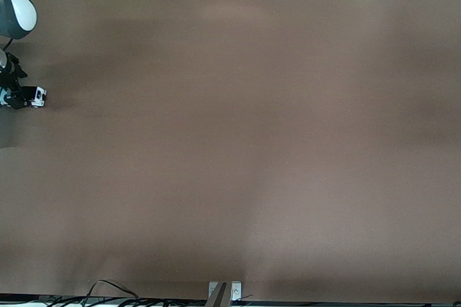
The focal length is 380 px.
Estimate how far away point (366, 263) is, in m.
0.979
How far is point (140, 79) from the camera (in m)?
1.143
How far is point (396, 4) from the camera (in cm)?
122.4
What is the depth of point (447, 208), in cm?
102.4
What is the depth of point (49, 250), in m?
0.989
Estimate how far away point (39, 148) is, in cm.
107.6
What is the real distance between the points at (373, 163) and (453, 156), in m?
0.225
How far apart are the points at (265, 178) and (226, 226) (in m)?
0.166
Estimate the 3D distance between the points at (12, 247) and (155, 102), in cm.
52.9
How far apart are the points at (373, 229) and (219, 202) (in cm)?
41.1
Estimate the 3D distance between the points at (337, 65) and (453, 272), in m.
0.631
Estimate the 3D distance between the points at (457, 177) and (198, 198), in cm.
70.9
